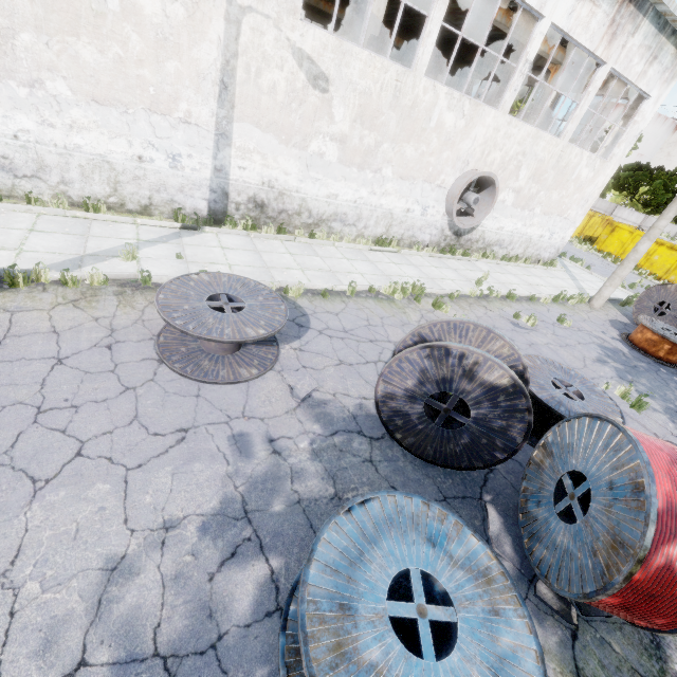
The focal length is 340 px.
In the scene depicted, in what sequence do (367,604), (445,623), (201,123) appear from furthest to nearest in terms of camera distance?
(201,123) > (445,623) > (367,604)

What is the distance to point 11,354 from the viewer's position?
4711 millimetres

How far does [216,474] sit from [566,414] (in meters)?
5.69

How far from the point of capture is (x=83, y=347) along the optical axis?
5172 mm

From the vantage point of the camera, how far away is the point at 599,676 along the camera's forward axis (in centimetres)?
357

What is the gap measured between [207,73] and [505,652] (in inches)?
453

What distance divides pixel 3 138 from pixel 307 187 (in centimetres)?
732

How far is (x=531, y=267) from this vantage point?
17.8 metres

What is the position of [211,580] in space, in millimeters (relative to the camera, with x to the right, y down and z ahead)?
(-1244, 2358, 3303)

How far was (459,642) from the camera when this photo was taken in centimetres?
271

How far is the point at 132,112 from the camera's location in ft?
26.7

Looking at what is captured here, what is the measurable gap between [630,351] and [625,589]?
1155 cm

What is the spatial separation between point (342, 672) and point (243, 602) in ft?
4.21

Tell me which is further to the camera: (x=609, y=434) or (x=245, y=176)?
(x=245, y=176)

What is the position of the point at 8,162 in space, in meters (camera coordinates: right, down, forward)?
(-7.59, -4.05, 7.79)

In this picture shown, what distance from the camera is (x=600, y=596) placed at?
3.25m

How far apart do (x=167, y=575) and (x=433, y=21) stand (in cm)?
1359

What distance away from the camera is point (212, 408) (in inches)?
194

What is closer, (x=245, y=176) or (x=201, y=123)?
(x=201, y=123)

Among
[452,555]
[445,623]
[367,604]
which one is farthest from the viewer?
[452,555]

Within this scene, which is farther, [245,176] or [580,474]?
[245,176]

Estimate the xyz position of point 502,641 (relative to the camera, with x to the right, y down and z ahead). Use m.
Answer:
(1.36, 2.51, 2.80)

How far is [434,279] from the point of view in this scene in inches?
475
